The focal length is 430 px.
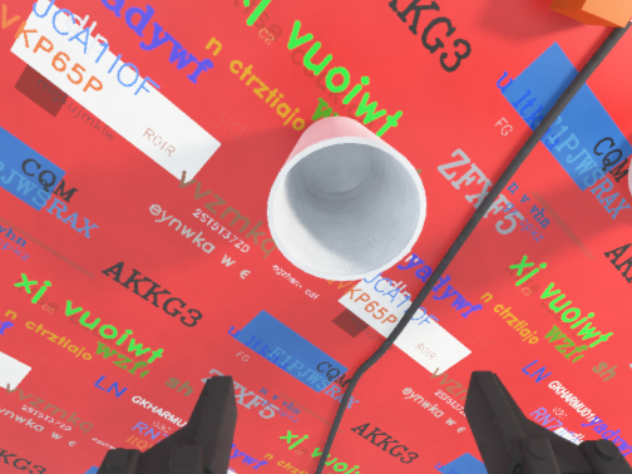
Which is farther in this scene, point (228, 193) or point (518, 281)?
point (518, 281)

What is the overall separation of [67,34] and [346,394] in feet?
1.19

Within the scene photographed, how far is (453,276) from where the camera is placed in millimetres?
357

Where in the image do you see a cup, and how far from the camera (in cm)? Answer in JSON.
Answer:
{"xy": [345, 202], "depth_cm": 30.2}

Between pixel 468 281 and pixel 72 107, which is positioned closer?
pixel 72 107

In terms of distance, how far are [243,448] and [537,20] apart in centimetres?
46.1

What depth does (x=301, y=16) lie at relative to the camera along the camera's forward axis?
0.26 m

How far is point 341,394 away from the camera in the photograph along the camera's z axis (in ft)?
1.38

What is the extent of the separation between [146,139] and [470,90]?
0.734 feet

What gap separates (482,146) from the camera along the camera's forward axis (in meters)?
0.30

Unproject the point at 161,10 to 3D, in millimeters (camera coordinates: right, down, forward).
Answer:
(-94, -137, 260)

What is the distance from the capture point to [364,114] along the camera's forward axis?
292 millimetres

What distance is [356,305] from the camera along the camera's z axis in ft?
1.21

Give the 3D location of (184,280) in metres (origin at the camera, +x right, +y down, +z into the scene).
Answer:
(-0.108, 0.036, 0.354)

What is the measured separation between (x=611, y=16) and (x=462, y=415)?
1.202 feet

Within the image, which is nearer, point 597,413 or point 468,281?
point 468,281

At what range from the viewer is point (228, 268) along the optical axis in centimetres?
34.9

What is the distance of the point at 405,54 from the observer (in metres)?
0.27
